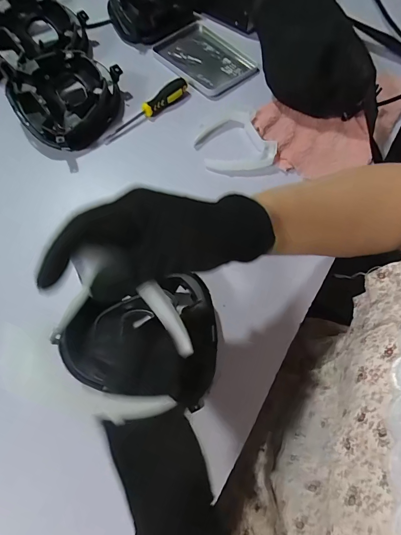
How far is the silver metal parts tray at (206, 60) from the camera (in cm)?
55.0
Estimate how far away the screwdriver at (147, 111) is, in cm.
48.9
